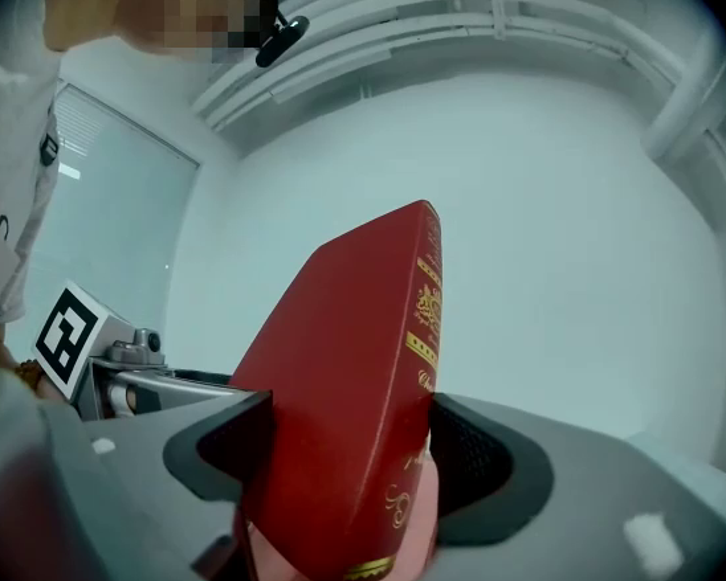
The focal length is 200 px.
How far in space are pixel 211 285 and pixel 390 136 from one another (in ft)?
4.705

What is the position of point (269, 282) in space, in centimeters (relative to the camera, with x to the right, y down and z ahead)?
(-48.4, -4.4, 97.9)

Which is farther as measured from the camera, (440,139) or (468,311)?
(440,139)

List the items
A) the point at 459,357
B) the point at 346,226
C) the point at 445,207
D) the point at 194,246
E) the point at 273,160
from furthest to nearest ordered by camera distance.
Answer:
1. the point at 273,160
2. the point at 194,246
3. the point at 346,226
4. the point at 445,207
5. the point at 459,357

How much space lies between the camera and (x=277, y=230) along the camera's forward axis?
3.429 feet

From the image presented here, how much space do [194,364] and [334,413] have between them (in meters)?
1.414

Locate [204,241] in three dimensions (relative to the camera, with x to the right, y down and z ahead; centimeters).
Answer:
(-107.2, -34.7, 112.9)

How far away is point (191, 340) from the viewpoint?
97.7 centimetres

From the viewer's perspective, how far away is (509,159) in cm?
71.3

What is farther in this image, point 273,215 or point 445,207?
point 273,215

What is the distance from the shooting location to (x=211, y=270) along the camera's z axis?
116.6cm

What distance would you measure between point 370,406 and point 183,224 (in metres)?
1.536

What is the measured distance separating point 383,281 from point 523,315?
0.744 m

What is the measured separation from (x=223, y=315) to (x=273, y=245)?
1.777ft

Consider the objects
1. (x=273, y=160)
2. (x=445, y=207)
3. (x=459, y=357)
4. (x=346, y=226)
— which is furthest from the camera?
(x=273, y=160)

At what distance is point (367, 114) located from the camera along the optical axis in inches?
40.91

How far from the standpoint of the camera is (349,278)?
0.419 feet

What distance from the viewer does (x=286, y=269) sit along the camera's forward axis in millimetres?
960

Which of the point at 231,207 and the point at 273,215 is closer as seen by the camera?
the point at 273,215

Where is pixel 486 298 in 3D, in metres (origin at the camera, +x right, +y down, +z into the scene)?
(0.440, 0.025, 0.658)

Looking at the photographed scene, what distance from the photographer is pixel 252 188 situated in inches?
48.64

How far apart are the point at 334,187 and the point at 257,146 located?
1.097m

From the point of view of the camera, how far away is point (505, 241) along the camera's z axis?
2.200ft
